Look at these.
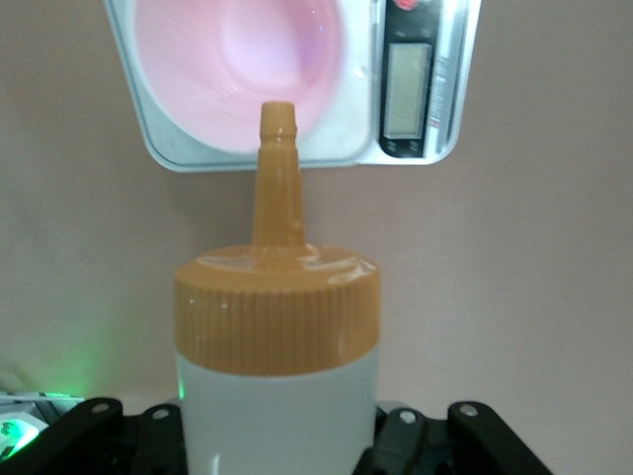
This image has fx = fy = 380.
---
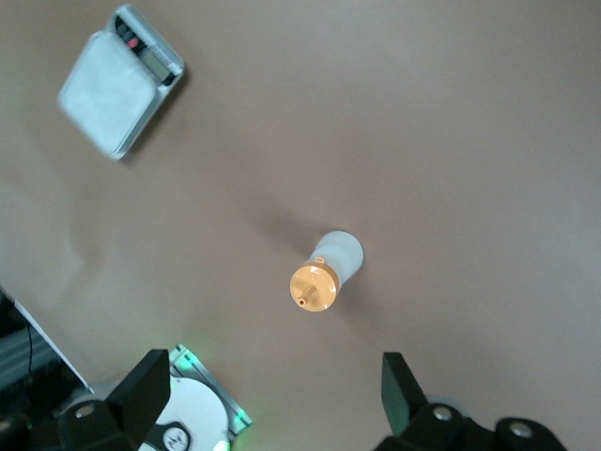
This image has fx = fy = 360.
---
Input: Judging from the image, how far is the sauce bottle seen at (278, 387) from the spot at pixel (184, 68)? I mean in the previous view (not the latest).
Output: 0.166 metres.
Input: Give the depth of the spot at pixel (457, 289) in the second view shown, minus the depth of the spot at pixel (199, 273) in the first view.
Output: 0.420 metres.
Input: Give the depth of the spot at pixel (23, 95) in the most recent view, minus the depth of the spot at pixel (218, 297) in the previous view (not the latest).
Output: 0.588 metres.
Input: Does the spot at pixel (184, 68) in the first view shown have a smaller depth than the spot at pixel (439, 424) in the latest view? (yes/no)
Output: No.
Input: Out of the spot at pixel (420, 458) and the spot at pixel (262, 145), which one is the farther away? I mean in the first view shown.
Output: The spot at pixel (262, 145).
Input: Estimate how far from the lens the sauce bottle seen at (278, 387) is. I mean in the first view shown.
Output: 0.088 metres.
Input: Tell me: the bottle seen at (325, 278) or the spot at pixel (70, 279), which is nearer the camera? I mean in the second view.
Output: The bottle seen at (325, 278).
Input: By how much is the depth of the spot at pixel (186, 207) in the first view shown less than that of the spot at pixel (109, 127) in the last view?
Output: 0.273 metres.
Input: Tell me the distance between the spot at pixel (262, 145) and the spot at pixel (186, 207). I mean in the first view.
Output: 0.106 metres.
